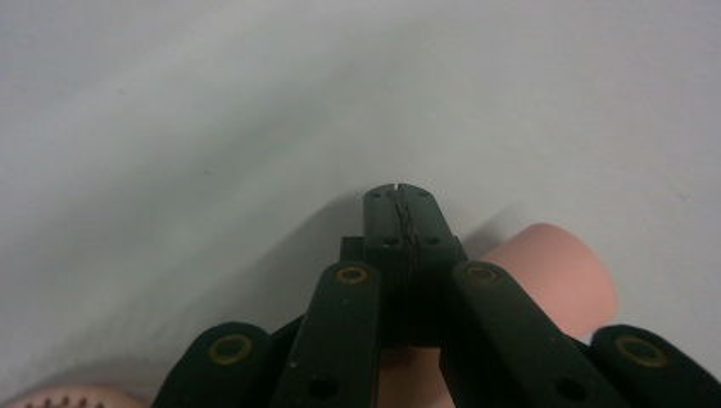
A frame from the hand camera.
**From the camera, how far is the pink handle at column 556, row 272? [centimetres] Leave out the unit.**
8.2

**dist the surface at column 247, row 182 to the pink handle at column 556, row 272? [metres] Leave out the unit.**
0.088

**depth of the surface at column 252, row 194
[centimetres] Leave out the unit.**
11.4

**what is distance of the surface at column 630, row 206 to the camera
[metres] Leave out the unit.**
0.125

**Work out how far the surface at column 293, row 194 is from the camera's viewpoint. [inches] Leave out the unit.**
4.5

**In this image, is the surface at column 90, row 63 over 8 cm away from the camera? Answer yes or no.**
yes

